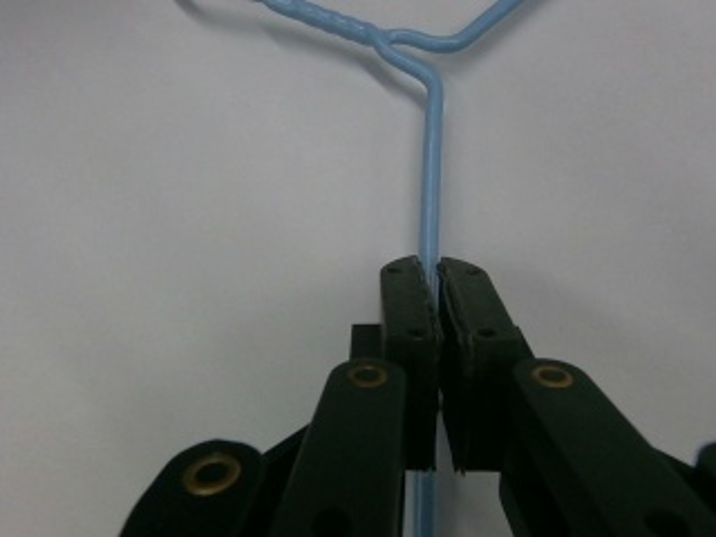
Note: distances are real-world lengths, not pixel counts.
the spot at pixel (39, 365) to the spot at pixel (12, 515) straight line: 0.035 metres
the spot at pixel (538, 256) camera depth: 0.114 metres
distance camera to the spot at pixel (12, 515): 0.119 metres
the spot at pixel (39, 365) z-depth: 0.128 metres
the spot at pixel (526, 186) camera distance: 0.119 metres
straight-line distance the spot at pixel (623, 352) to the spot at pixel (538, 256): 0.029 metres
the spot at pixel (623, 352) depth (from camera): 0.106 metres
